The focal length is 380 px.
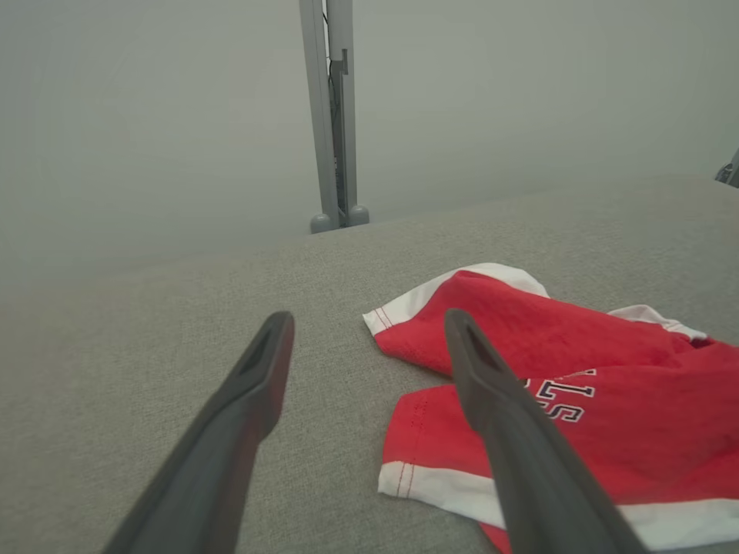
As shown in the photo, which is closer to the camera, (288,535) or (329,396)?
(288,535)

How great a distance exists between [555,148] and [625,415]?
73.1cm

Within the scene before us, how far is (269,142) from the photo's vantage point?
0.62m

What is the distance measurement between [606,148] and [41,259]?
1.11 metres

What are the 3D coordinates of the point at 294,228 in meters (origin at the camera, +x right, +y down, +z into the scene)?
(-0.142, -0.091, 0.722)

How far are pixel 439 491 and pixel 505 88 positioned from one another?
69.0cm

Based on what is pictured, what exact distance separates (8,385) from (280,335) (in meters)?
0.31

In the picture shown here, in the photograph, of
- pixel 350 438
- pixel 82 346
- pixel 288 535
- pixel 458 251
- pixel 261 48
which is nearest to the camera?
pixel 288 535

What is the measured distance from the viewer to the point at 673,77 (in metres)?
0.74

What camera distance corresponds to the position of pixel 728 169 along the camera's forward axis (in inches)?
35.86

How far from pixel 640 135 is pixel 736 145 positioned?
33.2cm

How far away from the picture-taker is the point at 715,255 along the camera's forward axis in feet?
1.18

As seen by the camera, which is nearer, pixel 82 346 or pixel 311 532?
pixel 311 532

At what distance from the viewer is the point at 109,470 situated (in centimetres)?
21.1

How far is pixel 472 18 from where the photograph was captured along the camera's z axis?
0.59m

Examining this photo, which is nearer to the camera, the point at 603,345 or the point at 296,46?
the point at 603,345

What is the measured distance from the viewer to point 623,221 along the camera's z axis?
42.0 cm

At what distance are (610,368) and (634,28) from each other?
0.77 metres

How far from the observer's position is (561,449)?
0.06 metres

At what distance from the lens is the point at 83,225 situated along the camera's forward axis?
609 millimetres

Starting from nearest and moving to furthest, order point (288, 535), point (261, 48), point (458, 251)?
point (288, 535)
point (458, 251)
point (261, 48)

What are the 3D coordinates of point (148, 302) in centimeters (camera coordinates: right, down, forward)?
(-19.8, 2.3, 33.8)

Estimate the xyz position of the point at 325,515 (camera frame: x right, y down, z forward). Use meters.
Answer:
(-0.023, 0.124, 0.188)
